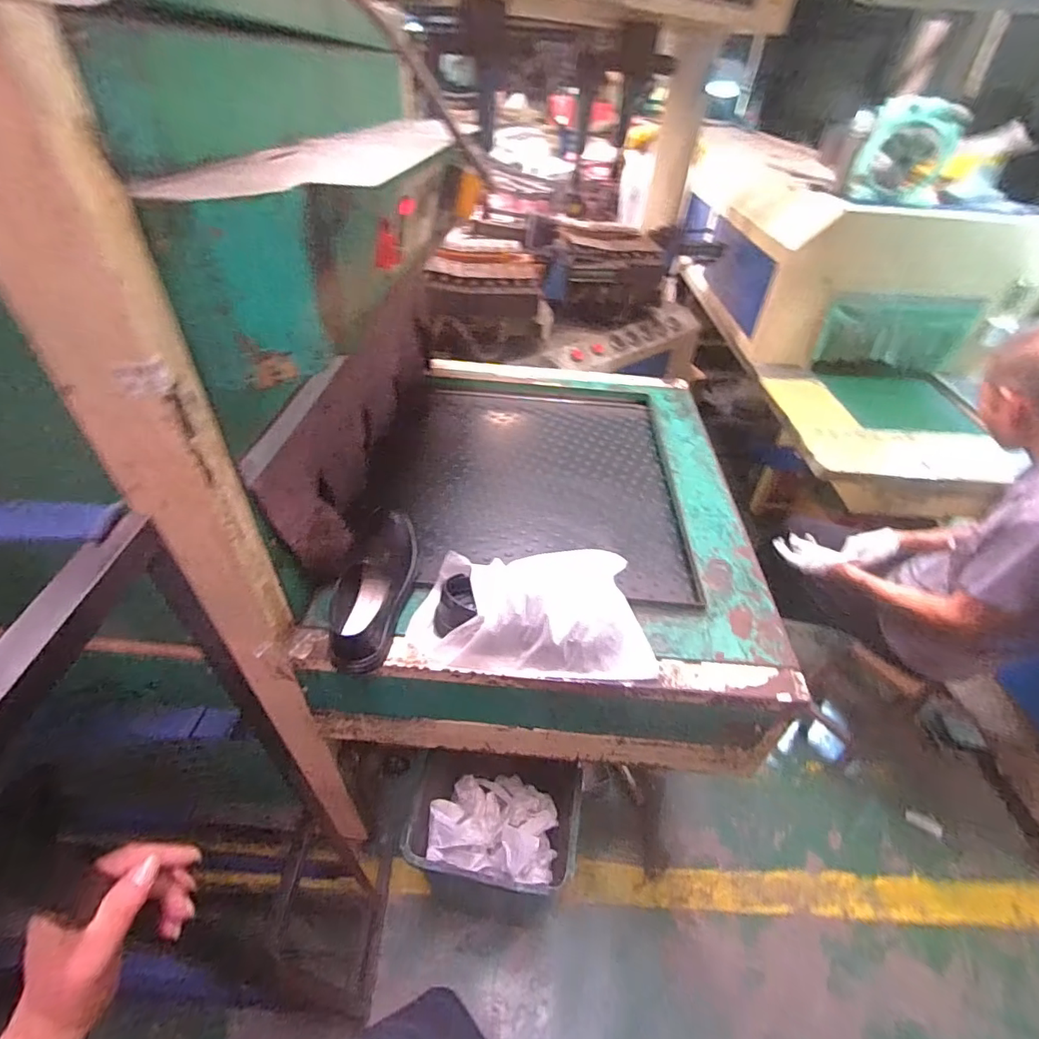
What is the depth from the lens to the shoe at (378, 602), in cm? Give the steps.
Edges: (400, 512), (342, 672)
Actual size parallel to the image plane ≈ 25.9 cm
Apparent size = √((400 - 342)² + (672 - 512)²) = 170 px
Focal length ≈ 510 px
Depth = focal length × actual size / apparent size = 510 × 25.9 / 170 = 77.7 cm
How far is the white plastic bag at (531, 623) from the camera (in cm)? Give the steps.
Edges: (404, 639), (648, 639)
Actual size parallel to the image plane ≈ 36.6 cm
Apparent size = 648 - 404 = 244 px
Depth = focal length × actual size / apparent size = 510 × 36.6 / 244 = 76.5 cm
